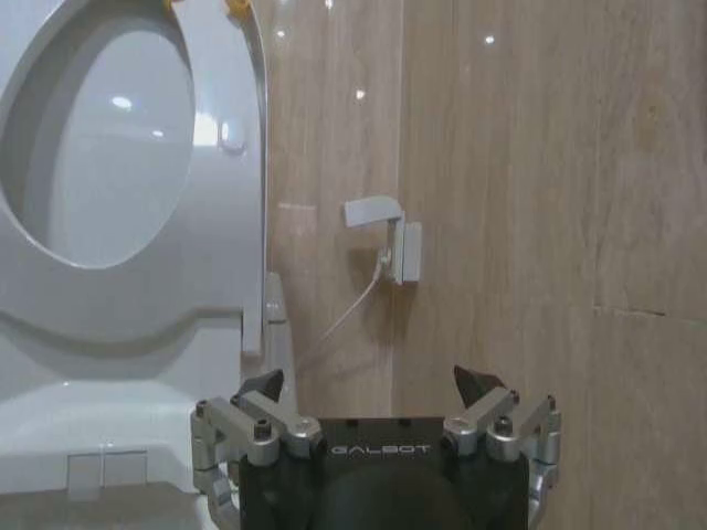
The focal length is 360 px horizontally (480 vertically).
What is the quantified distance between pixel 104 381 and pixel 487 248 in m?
0.50

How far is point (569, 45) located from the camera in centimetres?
36.1

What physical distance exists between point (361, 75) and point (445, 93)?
284mm

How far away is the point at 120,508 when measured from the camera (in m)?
0.38

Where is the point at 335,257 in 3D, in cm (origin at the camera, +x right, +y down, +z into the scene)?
(-5.5, -2.3, 84.5)

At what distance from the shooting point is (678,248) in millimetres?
250

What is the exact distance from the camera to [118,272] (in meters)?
0.40

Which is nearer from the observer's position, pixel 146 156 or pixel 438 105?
pixel 146 156

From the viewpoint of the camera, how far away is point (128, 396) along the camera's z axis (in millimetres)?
419

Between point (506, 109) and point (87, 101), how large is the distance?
554mm

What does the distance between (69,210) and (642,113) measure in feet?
2.04

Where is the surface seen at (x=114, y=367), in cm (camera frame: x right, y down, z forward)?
(-29.3, 8.7, 42.5)

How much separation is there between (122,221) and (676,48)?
583 millimetres

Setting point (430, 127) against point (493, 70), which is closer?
point (493, 70)

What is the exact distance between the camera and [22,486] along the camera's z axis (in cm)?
35.5

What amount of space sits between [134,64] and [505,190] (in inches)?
20.51

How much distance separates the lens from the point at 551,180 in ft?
1.24

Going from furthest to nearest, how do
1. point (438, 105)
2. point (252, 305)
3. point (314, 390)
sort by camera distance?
point (314, 390)
point (438, 105)
point (252, 305)

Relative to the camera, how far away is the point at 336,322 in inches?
33.14

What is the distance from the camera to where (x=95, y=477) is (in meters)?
0.37

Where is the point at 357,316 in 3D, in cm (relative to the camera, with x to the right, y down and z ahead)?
(-0.3, 8.0, 84.9)

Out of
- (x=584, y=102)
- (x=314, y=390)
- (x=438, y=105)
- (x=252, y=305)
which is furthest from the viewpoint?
(x=314, y=390)

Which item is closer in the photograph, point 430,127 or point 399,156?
point 430,127
